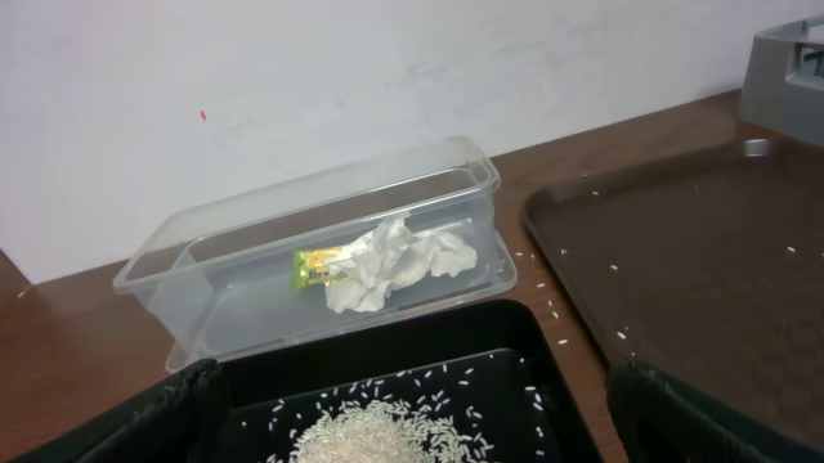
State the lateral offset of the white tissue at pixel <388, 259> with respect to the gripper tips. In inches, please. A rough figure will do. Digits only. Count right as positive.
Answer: -1
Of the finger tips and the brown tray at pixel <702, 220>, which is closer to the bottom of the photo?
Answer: The finger tips.
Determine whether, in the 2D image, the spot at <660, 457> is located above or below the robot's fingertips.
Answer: Below.
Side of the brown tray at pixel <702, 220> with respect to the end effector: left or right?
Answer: right
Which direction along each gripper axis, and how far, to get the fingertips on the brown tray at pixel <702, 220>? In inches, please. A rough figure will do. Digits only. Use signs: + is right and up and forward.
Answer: (10, -3, 11)
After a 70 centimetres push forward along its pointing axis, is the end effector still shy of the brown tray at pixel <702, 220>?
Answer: No.
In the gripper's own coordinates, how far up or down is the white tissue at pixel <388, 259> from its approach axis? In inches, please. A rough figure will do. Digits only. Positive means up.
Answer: -4
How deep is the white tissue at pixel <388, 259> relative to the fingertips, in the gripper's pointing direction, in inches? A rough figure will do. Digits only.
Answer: 9
